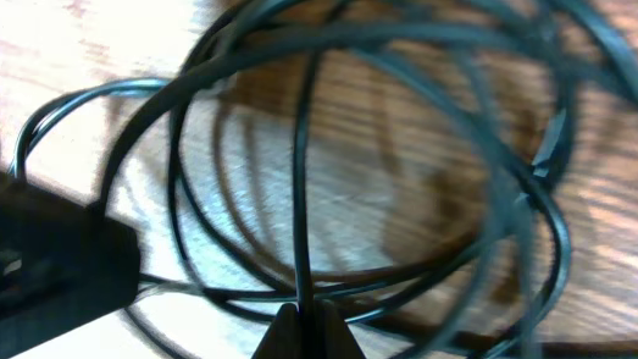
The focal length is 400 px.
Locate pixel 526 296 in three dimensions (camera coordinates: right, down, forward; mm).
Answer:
(49, 27, 94)

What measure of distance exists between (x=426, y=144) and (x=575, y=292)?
0.047m

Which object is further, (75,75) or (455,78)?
(75,75)

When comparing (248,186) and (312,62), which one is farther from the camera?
(248,186)

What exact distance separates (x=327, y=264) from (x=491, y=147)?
0.059m

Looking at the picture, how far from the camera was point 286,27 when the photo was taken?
0.105 meters

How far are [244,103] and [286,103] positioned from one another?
0.050 ft

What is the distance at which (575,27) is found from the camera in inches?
3.09

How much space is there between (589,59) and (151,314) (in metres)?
0.178

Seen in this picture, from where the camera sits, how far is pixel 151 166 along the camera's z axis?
149 mm

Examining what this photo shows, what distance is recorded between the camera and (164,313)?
16.8cm

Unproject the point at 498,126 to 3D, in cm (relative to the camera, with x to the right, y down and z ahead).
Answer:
(4.0, -1.2, 8.8)

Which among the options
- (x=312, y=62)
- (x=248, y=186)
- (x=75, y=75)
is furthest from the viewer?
(x=75, y=75)

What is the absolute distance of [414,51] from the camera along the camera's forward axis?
0.308 feet

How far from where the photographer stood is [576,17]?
3.04 inches

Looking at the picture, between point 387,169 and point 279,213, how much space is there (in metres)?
0.039

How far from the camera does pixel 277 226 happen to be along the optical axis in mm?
126

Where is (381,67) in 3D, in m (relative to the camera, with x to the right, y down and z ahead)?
(0.015, -0.027, 0.096)

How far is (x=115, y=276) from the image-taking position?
0.302 feet

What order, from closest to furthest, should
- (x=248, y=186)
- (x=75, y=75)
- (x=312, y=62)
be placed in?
(x=312, y=62) < (x=248, y=186) < (x=75, y=75)

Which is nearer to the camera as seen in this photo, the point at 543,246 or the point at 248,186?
the point at 543,246

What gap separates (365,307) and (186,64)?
9.4cm

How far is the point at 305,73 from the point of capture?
0.353 ft
